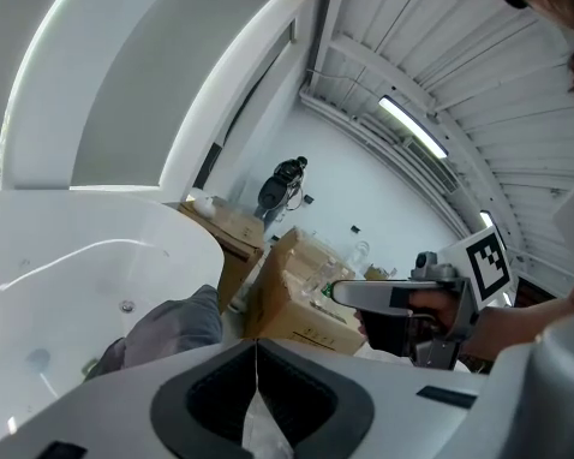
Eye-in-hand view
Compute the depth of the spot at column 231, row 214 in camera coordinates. Looks like 1.14 meters.
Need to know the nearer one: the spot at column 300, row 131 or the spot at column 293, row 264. That's the spot at column 293, row 264.
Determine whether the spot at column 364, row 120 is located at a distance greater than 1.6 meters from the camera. Yes
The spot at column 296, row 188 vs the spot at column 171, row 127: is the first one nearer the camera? No
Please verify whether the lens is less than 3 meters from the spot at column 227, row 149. Yes
